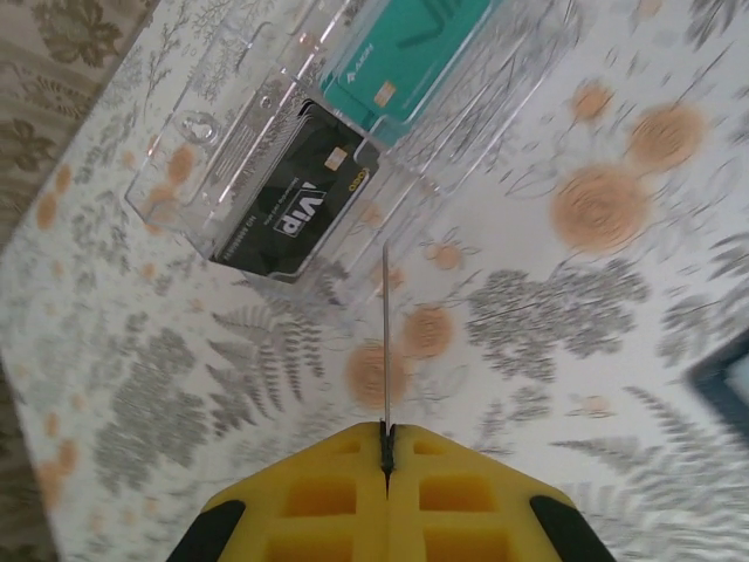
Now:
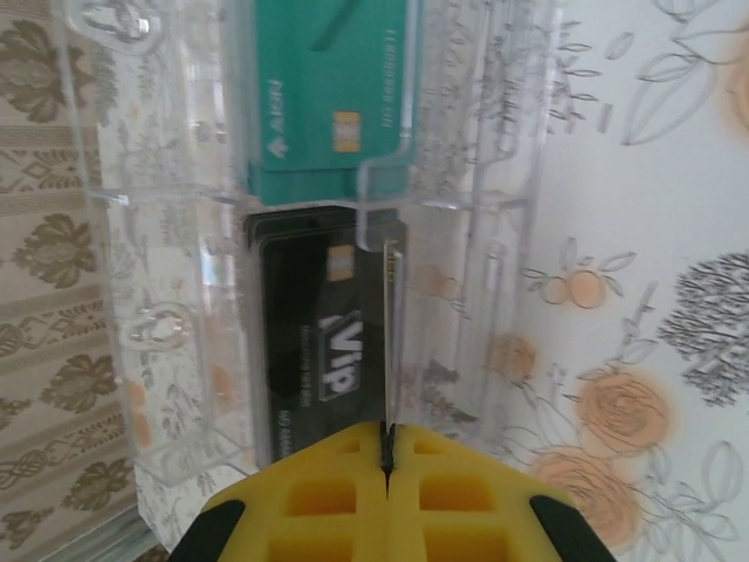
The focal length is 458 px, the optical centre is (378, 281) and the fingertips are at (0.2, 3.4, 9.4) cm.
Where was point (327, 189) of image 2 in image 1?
[356, 115]
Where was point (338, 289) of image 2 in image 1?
[326, 173]
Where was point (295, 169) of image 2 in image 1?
[351, 94]
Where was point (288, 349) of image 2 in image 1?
[279, 184]
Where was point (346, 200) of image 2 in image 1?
[360, 128]
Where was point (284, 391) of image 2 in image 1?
[262, 206]
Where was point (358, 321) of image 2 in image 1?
[321, 198]
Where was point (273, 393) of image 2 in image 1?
[256, 202]
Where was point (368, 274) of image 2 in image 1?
[345, 176]
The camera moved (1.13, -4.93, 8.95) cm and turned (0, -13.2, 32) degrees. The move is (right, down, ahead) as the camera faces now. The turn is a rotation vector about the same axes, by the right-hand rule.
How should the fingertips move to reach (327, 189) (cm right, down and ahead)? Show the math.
In image 1: (356, 115)
Lens distortion: small
Without the rotation = (356, 115) rotated by (0, 13.2, -32) degrees = (372, 124)
Shift in y = 124 − 189 = -65 px
Pixels from centre = 124 − 281 = -157 px
Depth = (focal length × move down − pixels from centre × move ahead) ÷ shift = (458 × (-4.93) − (-157) × 8.95) ÷ (-65) = (-2257.94 − (-1405.15)) ÷ (-65) = -852.79 ÷ (-65) = 13.1 cm
Right of the camera = (x − centre x) × depth ÷ focal length = (327 − 378) × 13.1 ÷ 458 = -1.5 cm
Down from the camera = (y − centre y) × depth ÷ focal length = (189 − 281) × 13.1 ÷ 458 = -2.6 cm
From the fingertips = (right, down, depth) − fingertips = (-1.5, -2.6, 13.1) − (0.2, 3.4, 9.4) = (-1.7, -6.0, 3.7) cm
Between the fingers? no
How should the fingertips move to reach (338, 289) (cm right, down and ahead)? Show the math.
In image 1: (326, 173)
Lens distortion: small
Without the rotation = (326, 173) rotated by (0, 13.2, -32) degrees = (378, 189)
Shift in y = 189 − 289 = -100 px
Pixels from centre = 189 − 281 = -92 px
Depth = (focal length × move down − pixels from centre × move ahead) ÷ shift = (458 × (-4.93) − (-92) × 8.95) ÷ (-100) = (-2257.94 − (-823.4)) ÷ (-100) = -1434.54 ÷ (-100) = 14.3 cm
Right of the camera = (x − centre x) × depth ÷ focal length = (338 − 378) × 14.3 ÷ 458 = -1.2 cm
Down from the camera = (y − centre y) × depth ÷ focal length = (289 − 281) × 14.3 ÷ 458 = 0.2 cm
From the fingertips = (right, down, depth) − fingertips = (-1.2, 0.2, 14.3) − (0.2, 3.4, 9.4) = (-1.4, -3.2, 4.9) cm
Between the fingers? no
